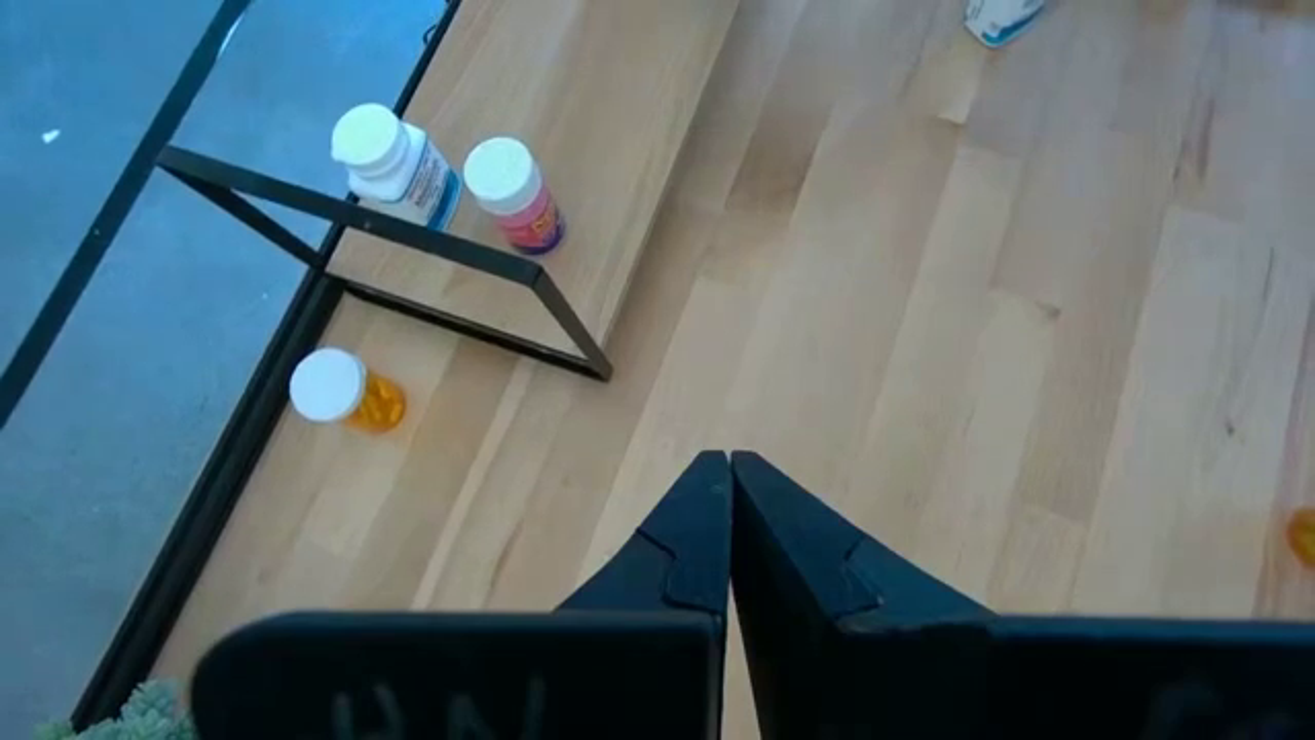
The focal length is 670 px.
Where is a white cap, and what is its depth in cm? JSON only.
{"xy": [325, 389], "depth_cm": 39.9}
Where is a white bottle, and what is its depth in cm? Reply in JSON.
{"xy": [403, 183], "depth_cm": 38.1}
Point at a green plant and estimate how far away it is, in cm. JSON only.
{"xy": [148, 712], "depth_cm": 32.8}
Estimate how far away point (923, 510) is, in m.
0.41
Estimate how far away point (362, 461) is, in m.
0.45
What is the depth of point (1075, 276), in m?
0.44
